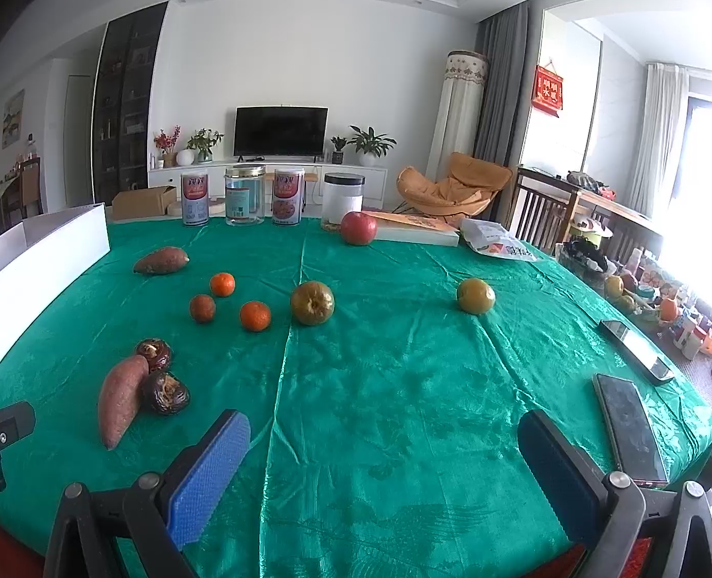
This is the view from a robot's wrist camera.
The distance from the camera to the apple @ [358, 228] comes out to 57.3cm.
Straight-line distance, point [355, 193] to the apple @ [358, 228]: 10.0cm.
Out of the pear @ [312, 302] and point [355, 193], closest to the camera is the pear @ [312, 302].
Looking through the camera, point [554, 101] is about 189.9cm away.
